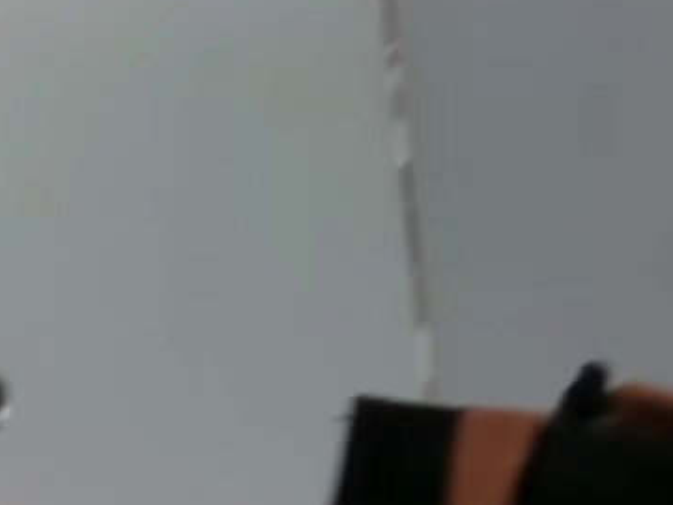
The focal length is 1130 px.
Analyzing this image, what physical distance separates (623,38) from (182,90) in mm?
338

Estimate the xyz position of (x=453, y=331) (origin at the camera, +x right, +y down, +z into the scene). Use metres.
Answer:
(0.095, 0.065, 0.946)

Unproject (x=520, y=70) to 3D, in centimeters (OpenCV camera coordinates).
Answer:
(13.3, -13.3, 83.0)

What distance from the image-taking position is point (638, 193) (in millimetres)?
749

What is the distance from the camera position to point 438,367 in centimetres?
97.0

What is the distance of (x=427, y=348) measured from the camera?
97.6 cm

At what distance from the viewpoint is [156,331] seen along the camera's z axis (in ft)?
2.87

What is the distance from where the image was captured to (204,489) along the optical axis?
893mm

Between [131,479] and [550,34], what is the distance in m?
0.45

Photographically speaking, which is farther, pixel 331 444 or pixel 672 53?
pixel 331 444

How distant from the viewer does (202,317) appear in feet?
2.93

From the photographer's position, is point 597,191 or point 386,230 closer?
point 597,191

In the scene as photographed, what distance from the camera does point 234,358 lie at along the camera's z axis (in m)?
0.91

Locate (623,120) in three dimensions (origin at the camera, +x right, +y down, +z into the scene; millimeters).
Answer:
(185, -86, 749)

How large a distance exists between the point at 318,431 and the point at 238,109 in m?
0.27

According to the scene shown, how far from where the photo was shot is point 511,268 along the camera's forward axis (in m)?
0.87

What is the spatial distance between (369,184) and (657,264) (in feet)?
0.94

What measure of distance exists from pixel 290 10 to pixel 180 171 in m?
0.17

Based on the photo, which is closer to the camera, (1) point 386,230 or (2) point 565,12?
(2) point 565,12

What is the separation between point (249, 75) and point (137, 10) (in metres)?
0.11

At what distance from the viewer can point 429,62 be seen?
922mm
